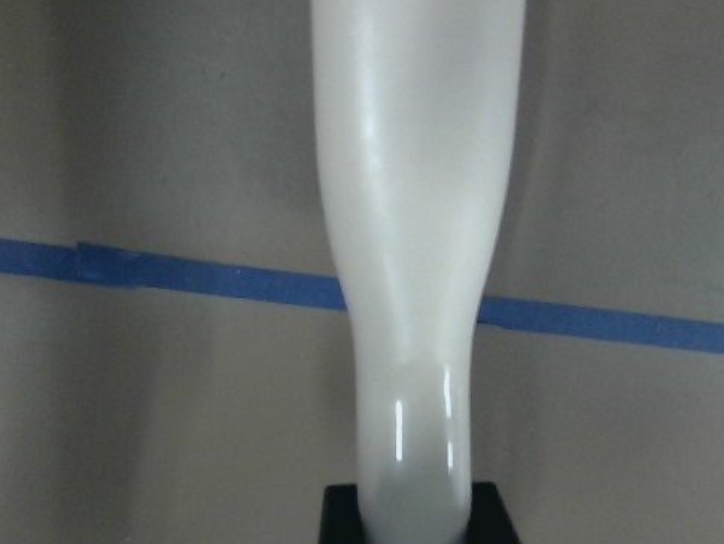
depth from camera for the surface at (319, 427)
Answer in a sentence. The surface at (319, 427) has a depth from the camera of 20.9 centimeters.
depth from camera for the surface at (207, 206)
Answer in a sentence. The surface at (207, 206) has a depth from the camera of 18.9 centimeters.
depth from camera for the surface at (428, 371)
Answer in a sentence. The surface at (428, 371) has a depth from the camera of 13.3 centimeters.
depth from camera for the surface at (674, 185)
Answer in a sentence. The surface at (674, 185) has a depth from the camera of 19.9 centimeters.
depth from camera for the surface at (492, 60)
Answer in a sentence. The surface at (492, 60) has a depth from the camera of 12.6 centimeters.
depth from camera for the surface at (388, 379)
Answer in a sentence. The surface at (388, 379) has a depth from the camera of 13.5 centimeters.
